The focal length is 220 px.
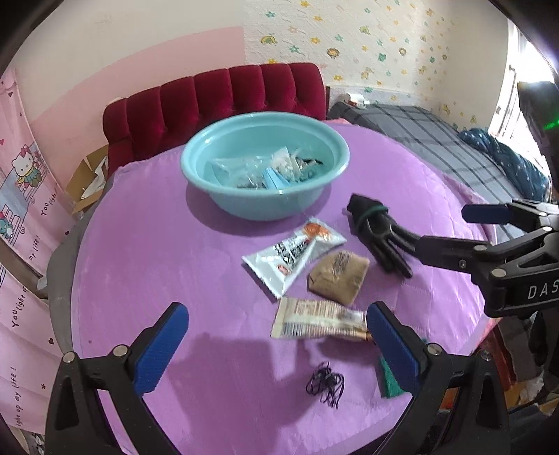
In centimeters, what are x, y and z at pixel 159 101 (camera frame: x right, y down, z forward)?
(-57.1, -69.7, 78.0)

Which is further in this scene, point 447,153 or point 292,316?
point 447,153

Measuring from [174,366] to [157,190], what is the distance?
336mm

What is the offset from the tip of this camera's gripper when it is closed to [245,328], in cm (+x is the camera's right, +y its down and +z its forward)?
(-3.6, 6.9, 11.2)

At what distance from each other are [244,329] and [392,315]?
0.628 feet

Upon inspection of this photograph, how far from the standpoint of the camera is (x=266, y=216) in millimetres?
311

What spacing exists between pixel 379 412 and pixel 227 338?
0.209 m

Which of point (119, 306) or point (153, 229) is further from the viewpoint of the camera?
point (153, 229)

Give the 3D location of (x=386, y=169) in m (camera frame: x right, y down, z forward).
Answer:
(0.250, -0.163, 0.415)

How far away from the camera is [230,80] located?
2.790ft

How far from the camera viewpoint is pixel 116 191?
0.388 m

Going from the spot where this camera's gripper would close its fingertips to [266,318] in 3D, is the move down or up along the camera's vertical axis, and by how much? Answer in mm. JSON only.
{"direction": "down", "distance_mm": 58}

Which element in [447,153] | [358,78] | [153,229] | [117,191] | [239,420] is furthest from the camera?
[358,78]

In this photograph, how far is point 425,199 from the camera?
0.359 m

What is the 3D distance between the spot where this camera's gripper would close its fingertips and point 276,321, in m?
0.130

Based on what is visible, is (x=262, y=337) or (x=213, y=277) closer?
(x=262, y=337)

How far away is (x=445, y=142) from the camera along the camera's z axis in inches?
41.49

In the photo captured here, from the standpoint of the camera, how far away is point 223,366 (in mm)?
214

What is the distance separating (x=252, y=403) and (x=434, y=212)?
43.9 cm

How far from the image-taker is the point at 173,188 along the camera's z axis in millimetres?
390

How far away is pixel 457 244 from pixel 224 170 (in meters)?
0.361

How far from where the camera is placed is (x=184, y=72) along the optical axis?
80.4 cm

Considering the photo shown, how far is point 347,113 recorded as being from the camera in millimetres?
1137

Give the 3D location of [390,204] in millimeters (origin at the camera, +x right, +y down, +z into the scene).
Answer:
(212, -70, 353)

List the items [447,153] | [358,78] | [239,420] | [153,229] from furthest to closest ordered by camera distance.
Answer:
[358,78] > [447,153] > [153,229] > [239,420]

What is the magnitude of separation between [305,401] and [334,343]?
79 mm

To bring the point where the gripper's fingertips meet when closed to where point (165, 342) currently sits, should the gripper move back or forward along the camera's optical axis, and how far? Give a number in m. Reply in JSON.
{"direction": "back", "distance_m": 0.048}
